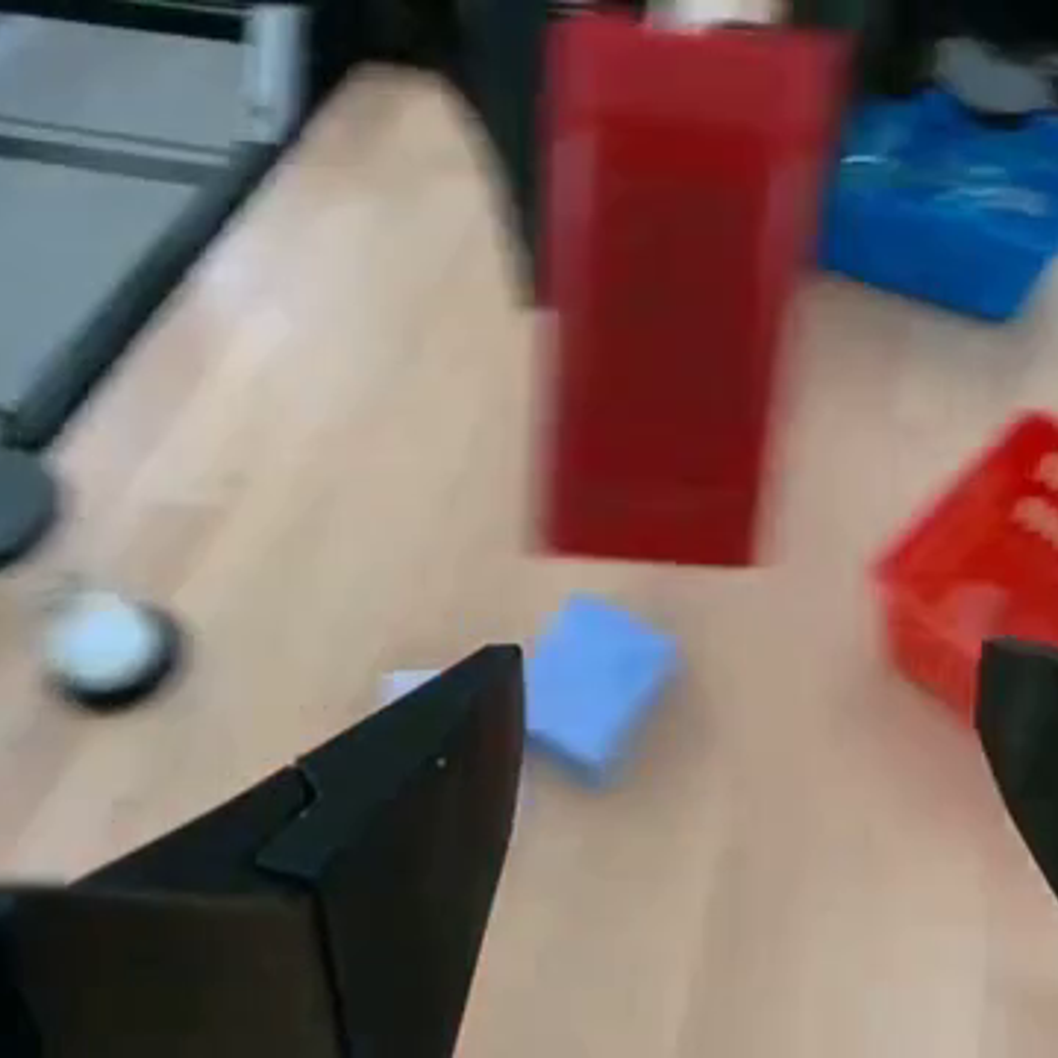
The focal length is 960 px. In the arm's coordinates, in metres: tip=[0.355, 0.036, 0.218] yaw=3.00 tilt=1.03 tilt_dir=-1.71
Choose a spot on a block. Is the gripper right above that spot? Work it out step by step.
Block: at (668, 280)
Spot straight below the gripper: (701, 1055)
Offset right in the image: about -0.012 m
Offset up in the image: about 0.026 m
Image right, in the arm's axes = (cos(yaw), sin(yaw)) = (cos(3.00), sin(3.00)) = (-0.990, 0.141)
Image up, in the arm's axes = (-sin(yaw), cos(yaw)) = (-0.141, -0.990)
Move = offset right * image right + offset up * image up = -0.012 * (-0.990, 0.141) + 0.026 * (-0.141, -0.990) = (0.008, -0.027) m
Goal = tip + move = (0.355, 0.036) + (0.008, -0.027) = (0.363, 0.009) m
Length of the move = sqrt(0.008^2 + (-0.027)^2) = 0.028 m
Lined up (within 0.02 m)? 0.028 >= 0.02, so no
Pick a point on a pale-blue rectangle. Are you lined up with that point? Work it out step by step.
Pale-blue rectangle: at (603, 683)
Spot straight below the gripper: (701, 1055)
Offset right in the image: about -0.034 m
Offset up in the image: about 0.112 m
Image right, in the arm's axes = (cos(yaw), sin(yaw)) = (cos(3.00), sin(3.00)) = (-0.990, 0.141)
Image up, in the arm's axes = (-sin(yaw), cos(yaw)) = (-0.141, -0.990)
Move = offset right * image right + offset up * image up = -0.034 * (-0.990, 0.141) + 0.112 * (-0.141, -0.990) = (0.018, -0.116) m
Goal = tip + move = (0.355, 0.036) + (0.018, -0.116) = (0.373, -0.080) m
Length of the move = sqrt(0.018^2 + (-0.116)^2) = 0.117 m
Lined up (within 0.02 m)? 0.117 >= 0.02, so no
